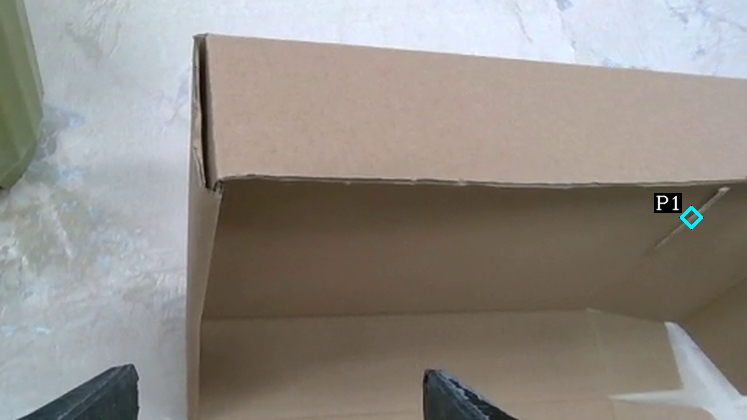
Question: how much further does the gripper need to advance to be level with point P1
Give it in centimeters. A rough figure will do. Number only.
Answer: 13

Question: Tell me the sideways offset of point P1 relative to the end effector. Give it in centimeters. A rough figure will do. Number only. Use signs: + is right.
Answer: 20

